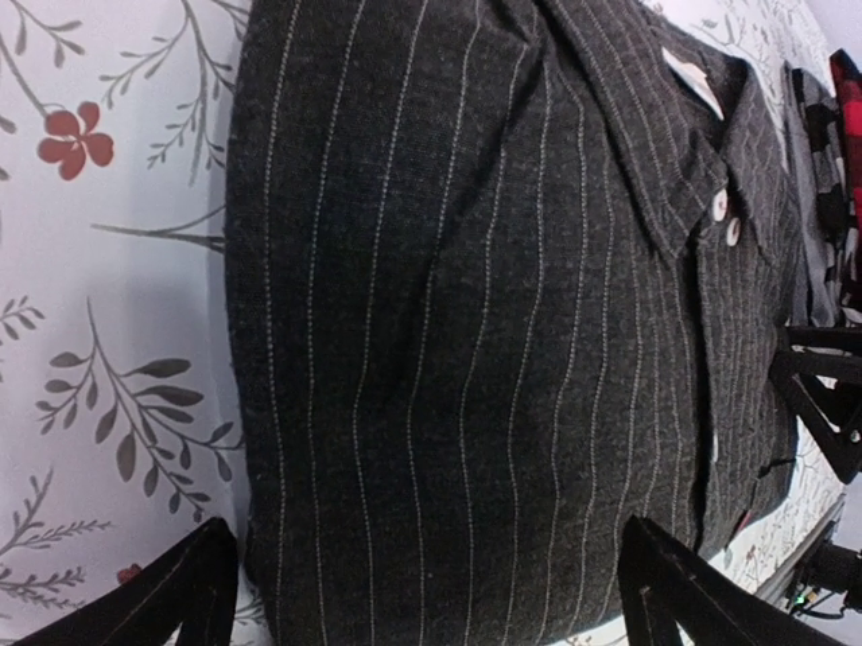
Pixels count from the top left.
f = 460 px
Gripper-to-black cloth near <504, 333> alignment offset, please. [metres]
0.02 m to the right, then 0.04 m up
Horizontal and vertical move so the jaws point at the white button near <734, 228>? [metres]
0.11 m to the right, then 0.06 m up
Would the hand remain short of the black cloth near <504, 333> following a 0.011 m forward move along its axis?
yes
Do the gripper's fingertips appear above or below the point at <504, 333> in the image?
below
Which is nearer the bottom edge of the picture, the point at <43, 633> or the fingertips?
the point at <43, 633>
